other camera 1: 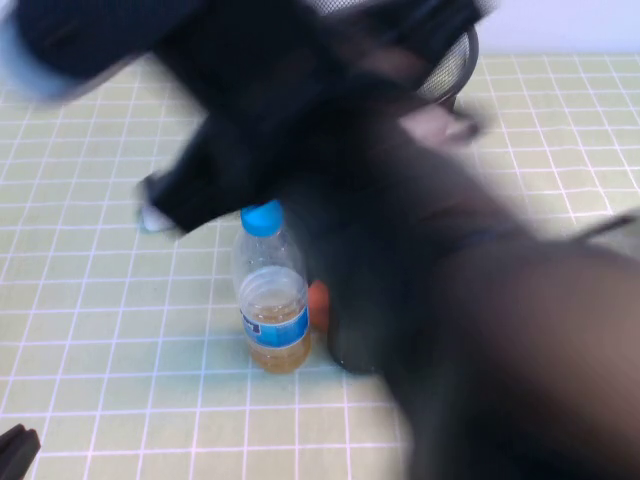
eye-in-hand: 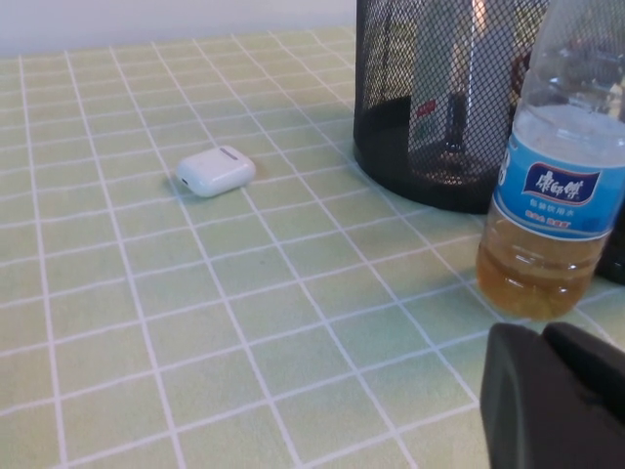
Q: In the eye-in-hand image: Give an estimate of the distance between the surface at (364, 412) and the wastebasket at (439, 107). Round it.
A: ~0.22 m
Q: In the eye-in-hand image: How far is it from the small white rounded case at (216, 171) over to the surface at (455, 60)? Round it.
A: ~0.18 m
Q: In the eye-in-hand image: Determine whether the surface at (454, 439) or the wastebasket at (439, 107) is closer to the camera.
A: the surface at (454, 439)
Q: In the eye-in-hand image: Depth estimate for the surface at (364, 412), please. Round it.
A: ~0.29 m
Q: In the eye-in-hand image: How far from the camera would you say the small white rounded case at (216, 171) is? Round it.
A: ~0.44 m
